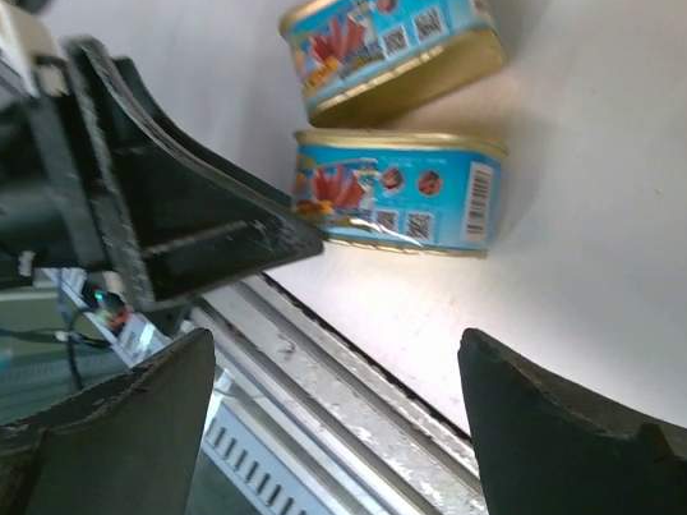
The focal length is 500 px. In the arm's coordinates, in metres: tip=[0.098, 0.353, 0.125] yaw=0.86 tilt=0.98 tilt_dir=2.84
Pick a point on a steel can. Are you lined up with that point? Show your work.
Steel can: pixel (383, 44)
Spot straight below the gripper: (456, 307)
Offset right in the image ≈ -0.017 m
Offset up in the image ≈ 0.117 m
Image right, in the arm's axes = (cos(yaw), sin(yaw)) = (cos(0.86), sin(0.86)) = (0.652, 0.758)
Image up, in the arm's axes = (-sin(yaw), cos(yaw)) = (-0.758, 0.652)
Move = offset right × image right + offset up × image up = -0.017 × (0.652, 0.758) + 0.117 × (-0.758, 0.652) = (-0.100, 0.063) m
Goal = tip + move = (0.098, 0.353) + (-0.100, 0.063) = (-0.002, 0.416) m
Length of the move = √((-0.100)² + 0.063²) = 0.118 m
Lined up (within 0.02 m)? 0.118 ≥ 0.02, so no
